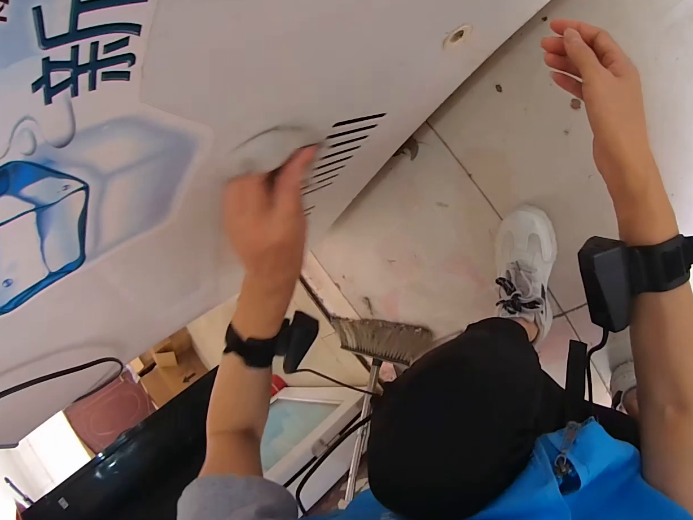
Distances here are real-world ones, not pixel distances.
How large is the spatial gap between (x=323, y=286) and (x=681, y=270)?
2.772ft

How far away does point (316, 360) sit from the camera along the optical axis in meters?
1.150

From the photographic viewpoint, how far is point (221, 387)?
1.114 ft

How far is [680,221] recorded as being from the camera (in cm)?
29.7

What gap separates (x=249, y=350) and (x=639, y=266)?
1.165 feet

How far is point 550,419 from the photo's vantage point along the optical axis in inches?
13.54

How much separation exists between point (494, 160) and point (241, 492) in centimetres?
51.9

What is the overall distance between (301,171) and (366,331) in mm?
642

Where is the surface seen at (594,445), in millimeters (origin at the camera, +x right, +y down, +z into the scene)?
(159, 128, 163)

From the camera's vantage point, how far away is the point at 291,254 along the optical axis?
1.004 ft

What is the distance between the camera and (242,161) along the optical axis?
248mm

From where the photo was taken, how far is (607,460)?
0.154 metres

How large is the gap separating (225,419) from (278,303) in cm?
14.6

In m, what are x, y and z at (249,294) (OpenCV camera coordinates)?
(-0.095, 0.033, 0.327)

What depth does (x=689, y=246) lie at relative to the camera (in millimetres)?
154

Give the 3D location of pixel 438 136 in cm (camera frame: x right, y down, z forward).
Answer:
(14.8, -20.6, 53.5)

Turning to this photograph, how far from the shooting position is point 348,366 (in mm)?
1054
